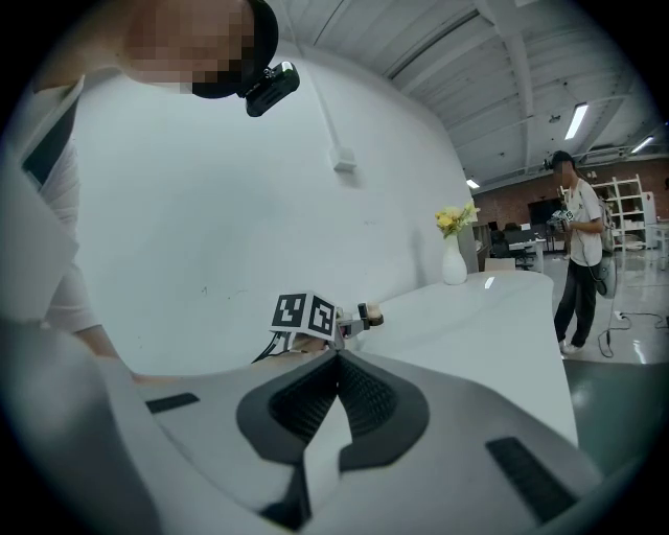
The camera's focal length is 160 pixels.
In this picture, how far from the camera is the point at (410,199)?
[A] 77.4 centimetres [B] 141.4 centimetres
[A]

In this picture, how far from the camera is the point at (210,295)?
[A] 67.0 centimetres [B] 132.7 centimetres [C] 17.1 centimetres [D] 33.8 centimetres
[D]

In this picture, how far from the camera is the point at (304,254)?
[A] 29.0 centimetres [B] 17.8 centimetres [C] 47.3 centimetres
[C]

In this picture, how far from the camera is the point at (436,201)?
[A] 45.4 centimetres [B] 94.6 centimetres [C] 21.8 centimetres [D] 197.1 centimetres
[B]

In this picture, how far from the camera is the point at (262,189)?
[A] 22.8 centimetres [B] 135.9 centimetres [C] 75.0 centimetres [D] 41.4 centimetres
[D]

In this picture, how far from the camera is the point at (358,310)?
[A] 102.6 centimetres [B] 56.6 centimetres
[B]

